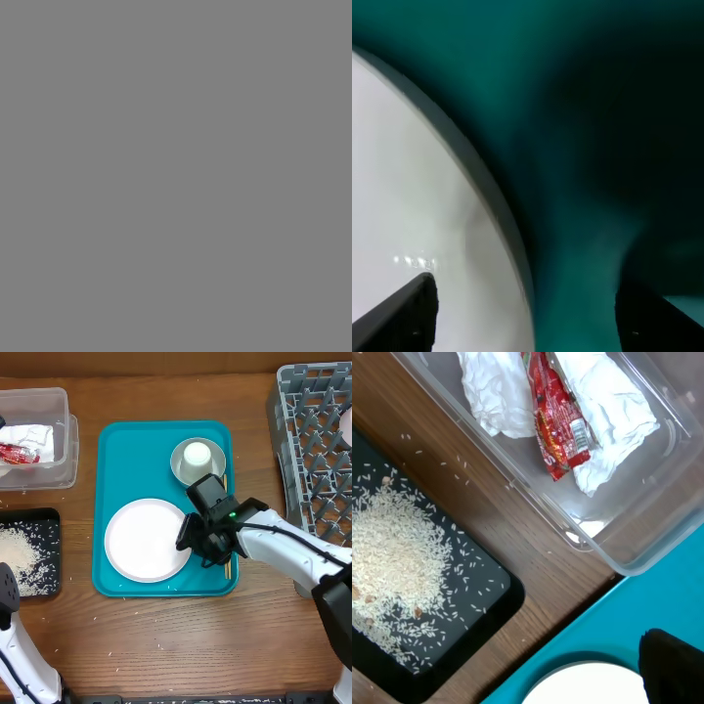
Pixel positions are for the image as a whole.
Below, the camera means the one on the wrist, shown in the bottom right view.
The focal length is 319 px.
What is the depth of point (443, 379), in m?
0.326
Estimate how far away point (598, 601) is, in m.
0.370
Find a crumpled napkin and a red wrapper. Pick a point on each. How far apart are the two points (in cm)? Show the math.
Crumpled napkin: at (499, 391), depth: about 30.8 cm
Red wrapper: at (556, 420), depth: about 31.1 cm
Gap in the image plane: about 6.3 cm
Depth gap = 31.1 - 30.8 = 0.3 cm
Straight-line distance = sqrt(gap in the image plane^2 + depth gap^2) = sqrt(6.3^2 + 0.3^2) = 6.3 cm
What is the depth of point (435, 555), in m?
0.353
